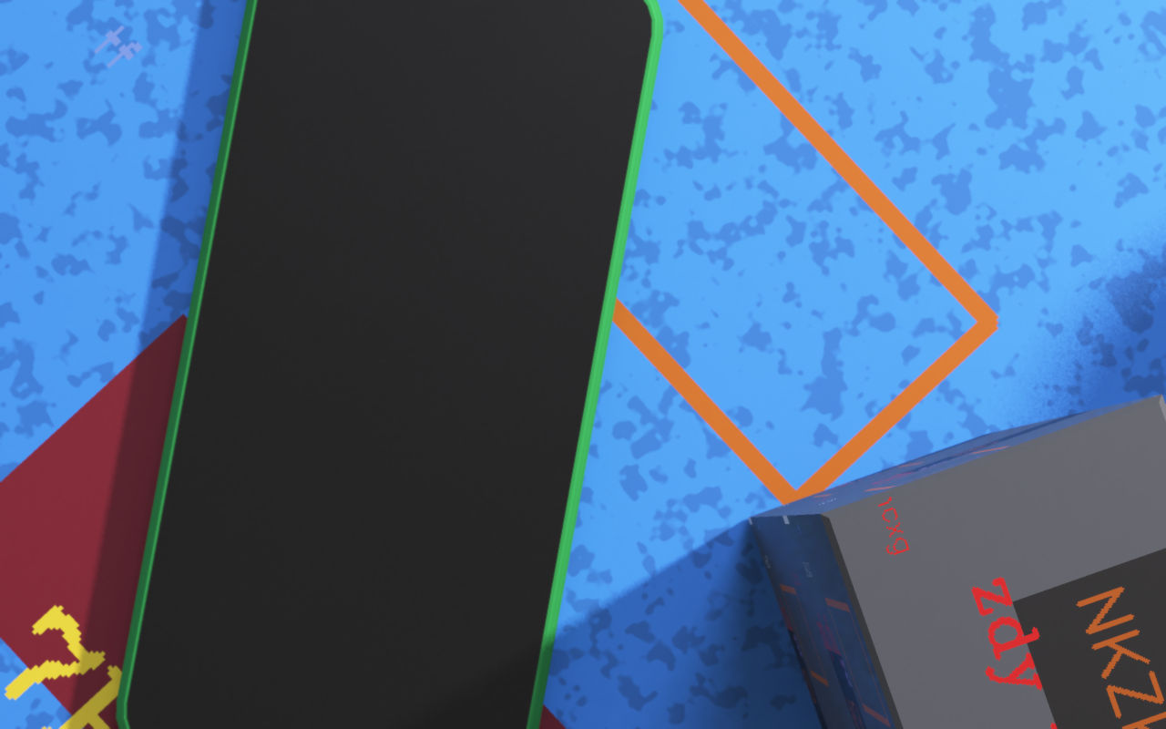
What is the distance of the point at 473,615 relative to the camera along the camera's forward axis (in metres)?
0.598

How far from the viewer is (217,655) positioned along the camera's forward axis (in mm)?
598

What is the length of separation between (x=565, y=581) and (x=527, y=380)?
0.114 ft

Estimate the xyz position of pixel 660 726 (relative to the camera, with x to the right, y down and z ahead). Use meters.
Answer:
(0.013, 0.061, 0.605)

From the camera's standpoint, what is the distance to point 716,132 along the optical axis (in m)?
0.610

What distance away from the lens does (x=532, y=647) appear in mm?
598

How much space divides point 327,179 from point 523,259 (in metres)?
0.036

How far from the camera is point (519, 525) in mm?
599

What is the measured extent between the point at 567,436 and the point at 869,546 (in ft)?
0.603

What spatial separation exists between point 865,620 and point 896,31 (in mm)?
212

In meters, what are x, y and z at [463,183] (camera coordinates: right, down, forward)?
(-0.020, -0.030, 0.601)

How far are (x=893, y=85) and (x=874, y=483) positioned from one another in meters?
0.126

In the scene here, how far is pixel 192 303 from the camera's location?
602mm

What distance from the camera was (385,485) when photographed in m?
0.599

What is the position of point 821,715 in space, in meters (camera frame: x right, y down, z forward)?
(0.039, 0.058, 0.592)

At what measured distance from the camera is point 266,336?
60.0 cm

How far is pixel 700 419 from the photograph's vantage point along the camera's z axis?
1.994 feet

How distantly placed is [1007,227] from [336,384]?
117mm
